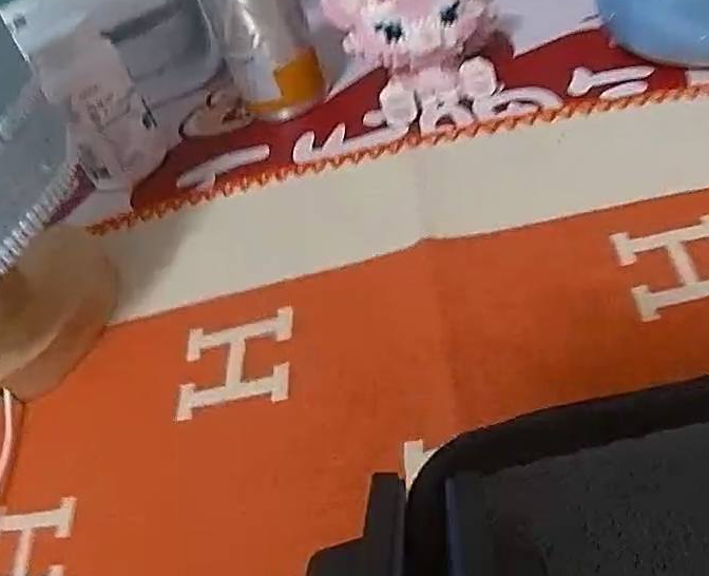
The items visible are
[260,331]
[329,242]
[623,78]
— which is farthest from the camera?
[623,78]

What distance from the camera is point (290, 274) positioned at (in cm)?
27.2

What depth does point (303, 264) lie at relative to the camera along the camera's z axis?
0.274 meters

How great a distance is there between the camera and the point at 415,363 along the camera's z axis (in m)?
0.224

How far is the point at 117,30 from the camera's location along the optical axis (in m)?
0.352

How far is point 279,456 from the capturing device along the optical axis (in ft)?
0.702

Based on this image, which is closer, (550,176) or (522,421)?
(522,421)

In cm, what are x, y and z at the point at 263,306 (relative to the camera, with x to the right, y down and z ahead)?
(-3.7, 0.7, 26.4)

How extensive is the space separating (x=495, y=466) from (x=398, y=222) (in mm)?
128

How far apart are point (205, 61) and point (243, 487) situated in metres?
0.295

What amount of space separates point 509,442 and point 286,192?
7.01 inches

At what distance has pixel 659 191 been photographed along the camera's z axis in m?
0.246

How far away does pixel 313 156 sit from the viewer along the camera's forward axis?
1.079 ft

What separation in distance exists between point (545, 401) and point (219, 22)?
26.3cm

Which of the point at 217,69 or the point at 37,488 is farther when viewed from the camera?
the point at 217,69

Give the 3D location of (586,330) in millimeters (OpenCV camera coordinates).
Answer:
(79, 14, 213)

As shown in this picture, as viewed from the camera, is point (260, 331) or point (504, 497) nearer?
point (504, 497)

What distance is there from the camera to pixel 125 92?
1.108 ft

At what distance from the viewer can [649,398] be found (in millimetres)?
179

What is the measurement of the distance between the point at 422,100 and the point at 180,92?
0.166 meters

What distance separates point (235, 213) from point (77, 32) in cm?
13.9

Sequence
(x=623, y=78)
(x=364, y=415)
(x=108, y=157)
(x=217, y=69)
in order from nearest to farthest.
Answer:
(x=364, y=415) < (x=623, y=78) < (x=108, y=157) < (x=217, y=69)

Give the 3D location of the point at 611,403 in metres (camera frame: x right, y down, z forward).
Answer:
(0.076, 0.034, 0.181)
